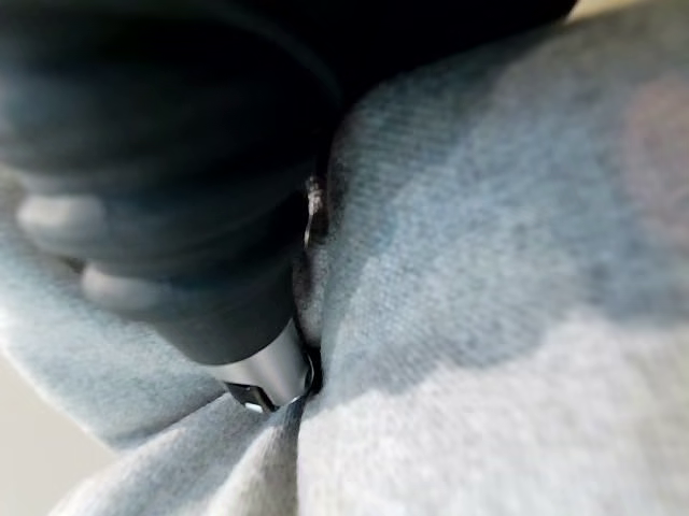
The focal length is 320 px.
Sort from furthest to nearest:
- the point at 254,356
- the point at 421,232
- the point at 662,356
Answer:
the point at 254,356 > the point at 421,232 > the point at 662,356

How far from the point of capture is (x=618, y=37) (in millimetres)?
38

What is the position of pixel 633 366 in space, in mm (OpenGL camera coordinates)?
(32, -10, -34)

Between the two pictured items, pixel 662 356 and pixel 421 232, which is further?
pixel 421 232

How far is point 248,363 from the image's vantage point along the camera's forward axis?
7.6cm

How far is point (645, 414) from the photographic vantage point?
0.033 meters

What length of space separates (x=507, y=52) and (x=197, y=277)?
6.3 centimetres

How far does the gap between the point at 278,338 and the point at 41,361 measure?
62 mm

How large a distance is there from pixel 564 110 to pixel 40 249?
0.104 meters

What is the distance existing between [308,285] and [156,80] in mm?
48

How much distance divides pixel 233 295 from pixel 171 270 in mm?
13

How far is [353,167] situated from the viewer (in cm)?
6.1

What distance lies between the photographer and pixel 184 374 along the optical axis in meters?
0.090

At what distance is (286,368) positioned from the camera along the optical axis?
0.081m

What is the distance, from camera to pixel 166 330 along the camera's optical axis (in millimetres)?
70

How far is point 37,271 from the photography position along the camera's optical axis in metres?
0.075

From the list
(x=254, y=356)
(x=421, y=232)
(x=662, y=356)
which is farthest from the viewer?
(x=254, y=356)

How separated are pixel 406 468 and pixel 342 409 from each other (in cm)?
2.0

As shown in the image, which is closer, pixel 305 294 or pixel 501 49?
pixel 501 49

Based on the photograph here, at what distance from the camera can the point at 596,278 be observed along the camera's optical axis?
0.125ft

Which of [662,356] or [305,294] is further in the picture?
[305,294]

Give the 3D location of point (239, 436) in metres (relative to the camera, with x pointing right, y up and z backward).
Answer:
(-0.027, -0.046, -0.090)

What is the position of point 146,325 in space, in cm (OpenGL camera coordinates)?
(-4.5, -1.3, -7.7)
